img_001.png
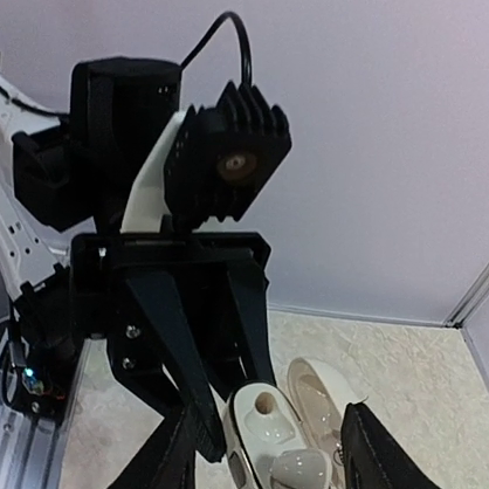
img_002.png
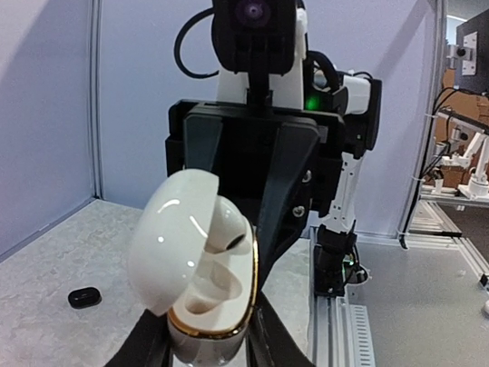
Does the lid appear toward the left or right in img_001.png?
right
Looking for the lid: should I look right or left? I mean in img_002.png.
left
